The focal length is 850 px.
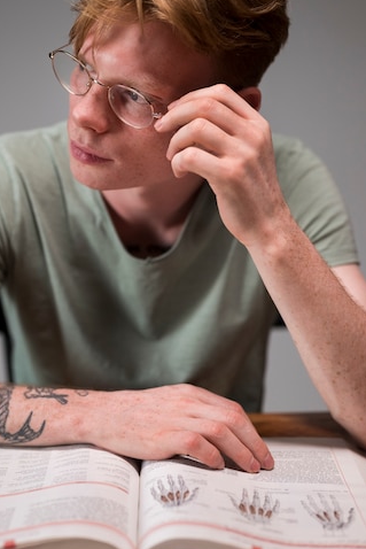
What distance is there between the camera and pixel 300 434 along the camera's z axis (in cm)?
130

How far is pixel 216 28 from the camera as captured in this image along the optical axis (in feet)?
4.32

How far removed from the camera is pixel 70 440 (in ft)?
3.82

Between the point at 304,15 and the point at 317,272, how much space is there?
1547mm

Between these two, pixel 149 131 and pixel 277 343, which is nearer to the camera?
pixel 149 131

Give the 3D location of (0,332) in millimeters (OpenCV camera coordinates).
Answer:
(-367, 117, 1710)

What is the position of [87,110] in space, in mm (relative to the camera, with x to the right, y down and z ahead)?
(-148, -254, 1312)

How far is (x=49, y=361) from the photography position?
165 cm

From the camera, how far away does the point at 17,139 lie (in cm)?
160

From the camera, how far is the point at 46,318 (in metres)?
1.63

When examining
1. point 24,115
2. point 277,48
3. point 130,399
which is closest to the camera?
point 130,399

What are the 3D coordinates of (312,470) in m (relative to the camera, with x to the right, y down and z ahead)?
(0.17, 0.26, 1.15)

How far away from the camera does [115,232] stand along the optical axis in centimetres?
156

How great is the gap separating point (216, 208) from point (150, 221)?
0.41ft

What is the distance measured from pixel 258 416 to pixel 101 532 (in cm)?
52

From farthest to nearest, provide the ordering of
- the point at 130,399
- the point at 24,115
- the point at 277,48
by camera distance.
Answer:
the point at 24,115 → the point at 277,48 → the point at 130,399

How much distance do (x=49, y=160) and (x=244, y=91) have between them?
39 centimetres

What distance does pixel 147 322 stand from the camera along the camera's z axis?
1607 mm

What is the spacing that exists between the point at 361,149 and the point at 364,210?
0.20m

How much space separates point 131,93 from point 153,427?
52 cm

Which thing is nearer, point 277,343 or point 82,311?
point 82,311

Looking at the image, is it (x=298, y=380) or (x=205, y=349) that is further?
(x=298, y=380)

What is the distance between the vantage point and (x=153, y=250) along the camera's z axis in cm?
161
